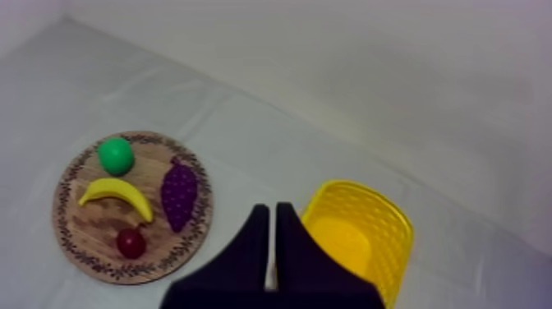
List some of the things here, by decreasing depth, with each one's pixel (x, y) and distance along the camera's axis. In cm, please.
- yellow plastic basket: [366, 233]; 56.7 cm
- green toy fruit: [116, 155]; 51.1 cm
- purple toy grapes: [179, 187]; 49.9 cm
- yellow toy banana: [100, 188]; 49.0 cm
- round wooden board: [86, 235]; 45.6 cm
- red toy fruit: [131, 243]; 43.8 cm

